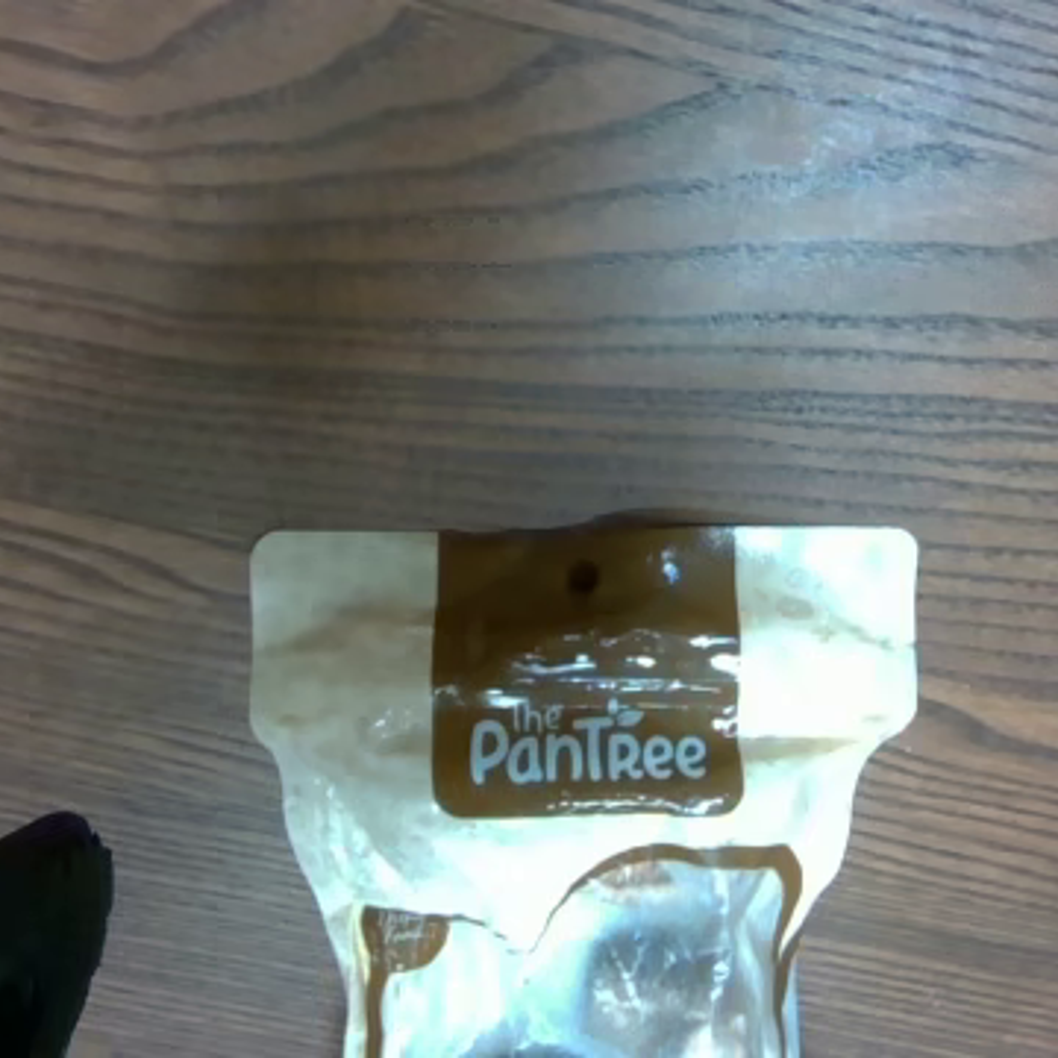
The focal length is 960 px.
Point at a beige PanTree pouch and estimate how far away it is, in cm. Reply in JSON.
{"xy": [577, 709], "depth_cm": 21.5}
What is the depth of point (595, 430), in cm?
21.8
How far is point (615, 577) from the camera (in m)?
0.219
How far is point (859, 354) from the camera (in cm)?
21.3
